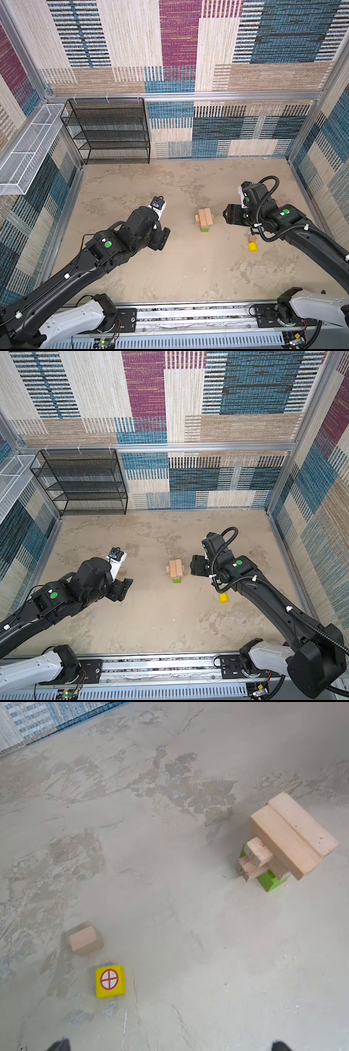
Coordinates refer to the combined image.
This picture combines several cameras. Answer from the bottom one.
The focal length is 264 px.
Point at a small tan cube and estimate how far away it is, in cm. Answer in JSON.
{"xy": [86, 940], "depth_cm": 30.3}
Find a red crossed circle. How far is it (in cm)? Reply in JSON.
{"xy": [110, 981], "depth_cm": 29.3}
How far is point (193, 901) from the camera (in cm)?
34.4
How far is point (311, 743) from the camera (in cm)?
44.2
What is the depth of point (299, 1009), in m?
0.28
